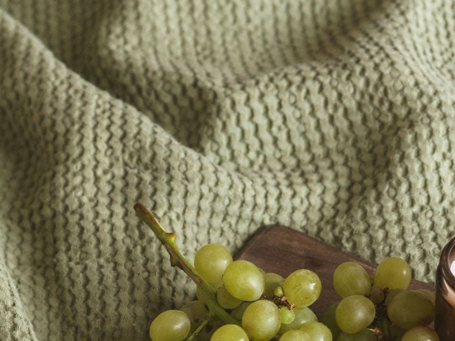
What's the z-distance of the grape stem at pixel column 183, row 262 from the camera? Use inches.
34.9 in
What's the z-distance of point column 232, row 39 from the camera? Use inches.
42.9 in
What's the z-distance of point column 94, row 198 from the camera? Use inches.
38.8 in
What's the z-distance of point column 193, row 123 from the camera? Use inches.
41.6 in
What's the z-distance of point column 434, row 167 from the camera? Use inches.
38.6 in
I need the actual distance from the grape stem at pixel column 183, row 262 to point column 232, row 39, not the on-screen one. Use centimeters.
26.7 cm
